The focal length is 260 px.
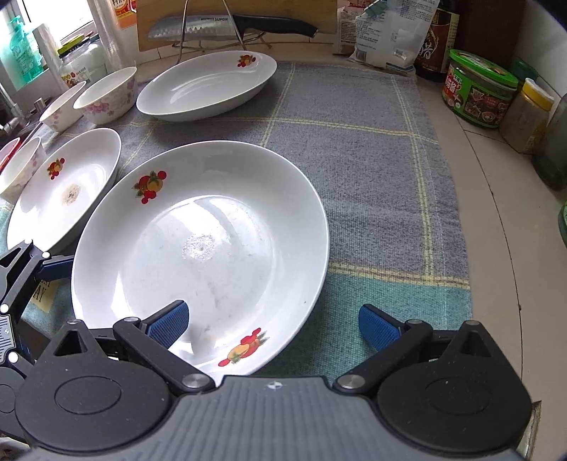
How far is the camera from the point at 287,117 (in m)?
0.252

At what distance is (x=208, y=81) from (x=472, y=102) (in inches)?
13.79

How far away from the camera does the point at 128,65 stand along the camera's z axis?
0.394m

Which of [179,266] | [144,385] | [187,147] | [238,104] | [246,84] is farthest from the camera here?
[246,84]

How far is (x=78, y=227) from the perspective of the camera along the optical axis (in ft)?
0.587

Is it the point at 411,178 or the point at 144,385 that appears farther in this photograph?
the point at 411,178

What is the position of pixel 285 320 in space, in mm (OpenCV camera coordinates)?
(6, 39, 130)

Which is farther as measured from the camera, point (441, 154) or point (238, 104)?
point (238, 104)

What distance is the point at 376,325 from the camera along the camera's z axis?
0.114 m

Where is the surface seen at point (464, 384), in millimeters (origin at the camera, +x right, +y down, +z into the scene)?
(45, 33, 43)

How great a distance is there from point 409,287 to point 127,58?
2.000 feet

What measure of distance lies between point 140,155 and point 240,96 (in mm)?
124

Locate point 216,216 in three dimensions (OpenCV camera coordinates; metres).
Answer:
(-0.042, -0.019, 0.189)

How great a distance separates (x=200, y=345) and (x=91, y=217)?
0.131 m

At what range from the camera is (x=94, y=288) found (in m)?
0.154

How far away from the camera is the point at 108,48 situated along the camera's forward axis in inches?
13.30

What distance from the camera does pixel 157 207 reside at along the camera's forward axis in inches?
7.80

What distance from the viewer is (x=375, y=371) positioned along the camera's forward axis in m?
0.057

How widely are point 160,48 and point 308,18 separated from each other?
340mm

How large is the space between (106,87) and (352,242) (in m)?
0.431

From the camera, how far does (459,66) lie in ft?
0.668

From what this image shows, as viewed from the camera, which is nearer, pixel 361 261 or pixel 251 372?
pixel 251 372

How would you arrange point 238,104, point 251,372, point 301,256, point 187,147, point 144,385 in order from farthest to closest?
point 238,104
point 187,147
point 301,256
point 251,372
point 144,385
